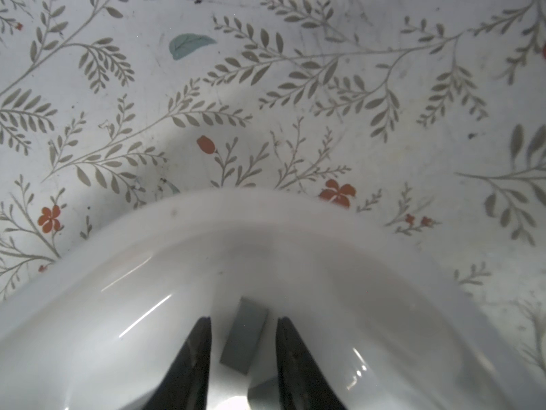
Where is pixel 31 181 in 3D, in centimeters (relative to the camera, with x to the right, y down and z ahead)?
(-12.2, -1.1, 10.1)

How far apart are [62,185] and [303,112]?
0.122 metres

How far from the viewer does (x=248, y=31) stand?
0.109 m

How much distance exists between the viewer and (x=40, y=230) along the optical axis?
101 mm

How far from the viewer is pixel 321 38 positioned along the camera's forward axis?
0.110m

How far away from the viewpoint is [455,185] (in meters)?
0.110

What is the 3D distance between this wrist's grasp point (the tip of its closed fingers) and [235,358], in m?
0.014

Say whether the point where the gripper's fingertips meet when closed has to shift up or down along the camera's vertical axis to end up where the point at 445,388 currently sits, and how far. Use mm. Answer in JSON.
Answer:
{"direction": "down", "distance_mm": 22}

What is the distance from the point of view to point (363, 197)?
4.27 inches

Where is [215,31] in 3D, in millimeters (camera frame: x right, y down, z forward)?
(-28, -80, 108)

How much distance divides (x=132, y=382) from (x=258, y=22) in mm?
166

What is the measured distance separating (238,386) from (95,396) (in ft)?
0.211

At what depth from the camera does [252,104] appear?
4.24 inches

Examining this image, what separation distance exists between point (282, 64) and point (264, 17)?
24mm

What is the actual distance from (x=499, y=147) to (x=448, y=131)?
0.021 metres

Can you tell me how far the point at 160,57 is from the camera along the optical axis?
0.107 m

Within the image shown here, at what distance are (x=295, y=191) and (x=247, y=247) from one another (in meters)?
0.032

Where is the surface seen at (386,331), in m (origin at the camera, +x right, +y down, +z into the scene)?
(0.047, 0.050, 0.106)

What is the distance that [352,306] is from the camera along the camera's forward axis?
103mm

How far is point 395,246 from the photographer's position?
0.108 m

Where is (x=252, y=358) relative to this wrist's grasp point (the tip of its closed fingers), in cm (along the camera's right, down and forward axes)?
(0.4, 1.3, 0.4)

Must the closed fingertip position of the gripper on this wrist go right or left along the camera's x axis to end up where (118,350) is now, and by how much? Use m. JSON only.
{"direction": "left", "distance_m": 0.055}
